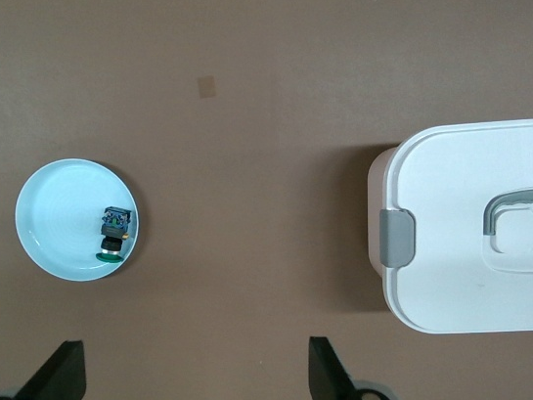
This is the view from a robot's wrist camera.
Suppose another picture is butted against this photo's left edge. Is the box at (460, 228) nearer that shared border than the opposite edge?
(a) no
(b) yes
(a)
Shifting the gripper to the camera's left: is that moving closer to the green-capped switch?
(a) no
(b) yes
(b)
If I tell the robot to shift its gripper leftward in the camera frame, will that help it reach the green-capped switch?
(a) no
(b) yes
(b)
